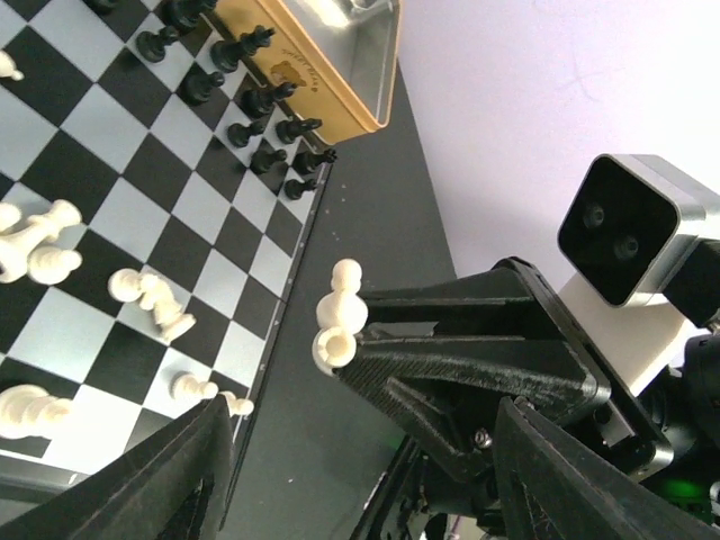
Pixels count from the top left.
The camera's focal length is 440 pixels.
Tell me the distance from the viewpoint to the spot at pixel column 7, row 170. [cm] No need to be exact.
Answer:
18 centimeters.
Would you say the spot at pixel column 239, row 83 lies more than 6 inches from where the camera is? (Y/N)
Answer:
Y.
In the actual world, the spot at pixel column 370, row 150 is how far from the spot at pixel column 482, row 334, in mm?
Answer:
337 millimeters.
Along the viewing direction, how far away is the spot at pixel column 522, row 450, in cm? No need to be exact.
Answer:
8 centimeters.
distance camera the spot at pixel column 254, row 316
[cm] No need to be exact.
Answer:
28 centimeters.
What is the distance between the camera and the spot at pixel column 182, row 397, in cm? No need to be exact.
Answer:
23 centimeters.
